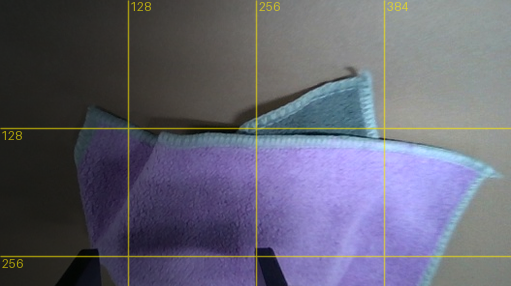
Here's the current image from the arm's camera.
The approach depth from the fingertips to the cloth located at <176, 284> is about 0.005 metres.
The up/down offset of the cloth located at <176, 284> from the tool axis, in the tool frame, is 0.014 metres down.
